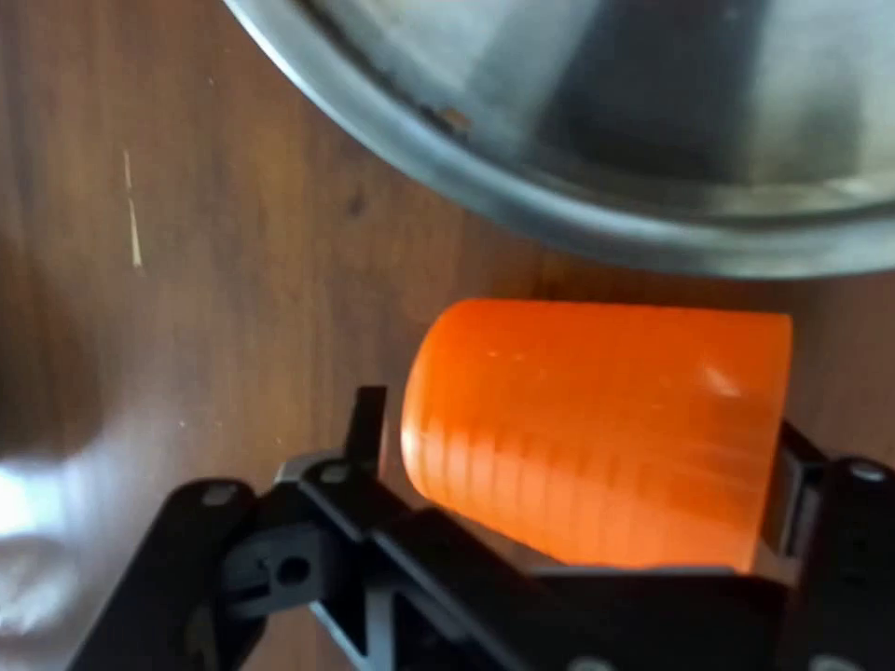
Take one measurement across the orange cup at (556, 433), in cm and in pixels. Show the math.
True size ≈ 9.4 cm
Edge pixels: (401, 425), (814, 447)
Apparent size = sqrt((814 - 401)^2 + (447 - 425)^2) = 414 px
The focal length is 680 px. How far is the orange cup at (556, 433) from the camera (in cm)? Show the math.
Depth = focal length * true size / apparent size = 680 * 9.4 / 414 = 15.4 cm
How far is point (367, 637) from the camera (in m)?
0.10
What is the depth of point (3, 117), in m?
0.25
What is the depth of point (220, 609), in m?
0.10
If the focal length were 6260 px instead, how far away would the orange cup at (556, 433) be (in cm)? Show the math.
Depth = focal length * true size / apparent size = 6260 * 9.4 / 414 = 142.1 cm
